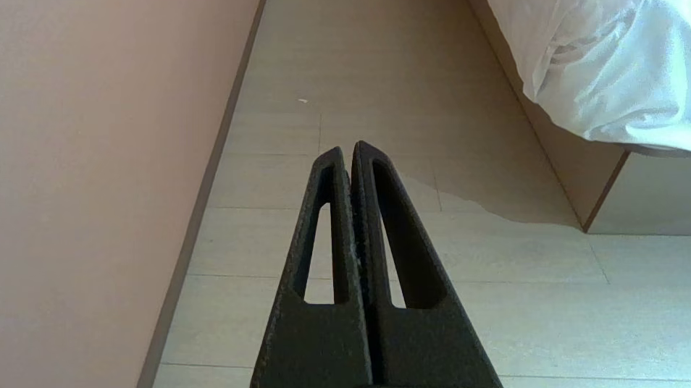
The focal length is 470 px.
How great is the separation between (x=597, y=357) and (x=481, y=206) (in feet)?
1.27

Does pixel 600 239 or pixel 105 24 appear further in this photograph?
pixel 600 239

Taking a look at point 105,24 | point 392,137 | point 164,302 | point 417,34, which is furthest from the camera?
point 417,34

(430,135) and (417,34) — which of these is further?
(417,34)

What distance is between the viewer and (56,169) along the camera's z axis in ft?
1.65

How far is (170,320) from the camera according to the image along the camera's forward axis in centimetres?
88.6

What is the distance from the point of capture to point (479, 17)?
1.81 m

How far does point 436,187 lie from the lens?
1.18m

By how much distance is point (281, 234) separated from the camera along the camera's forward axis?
3.464 ft

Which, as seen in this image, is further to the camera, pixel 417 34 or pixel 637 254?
pixel 417 34

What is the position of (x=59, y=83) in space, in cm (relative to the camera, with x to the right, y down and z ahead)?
(-32.3, -12.5, 50.4)

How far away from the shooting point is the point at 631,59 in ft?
2.46

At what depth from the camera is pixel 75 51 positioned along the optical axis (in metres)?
0.53

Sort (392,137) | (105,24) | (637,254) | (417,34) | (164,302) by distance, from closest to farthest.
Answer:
(105,24), (164,302), (637,254), (392,137), (417,34)

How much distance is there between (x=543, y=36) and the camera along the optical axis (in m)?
0.84

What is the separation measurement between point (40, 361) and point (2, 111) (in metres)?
0.27

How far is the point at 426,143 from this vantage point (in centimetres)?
129.7

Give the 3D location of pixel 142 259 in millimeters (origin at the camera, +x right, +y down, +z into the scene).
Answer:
(-333, 108, 749)

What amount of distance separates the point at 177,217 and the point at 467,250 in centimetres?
61.2

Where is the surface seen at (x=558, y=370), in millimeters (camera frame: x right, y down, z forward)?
(370, 308, 863)

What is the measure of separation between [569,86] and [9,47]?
0.79 metres

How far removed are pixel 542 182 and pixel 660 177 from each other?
0.27 meters

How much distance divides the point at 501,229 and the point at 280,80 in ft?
2.71
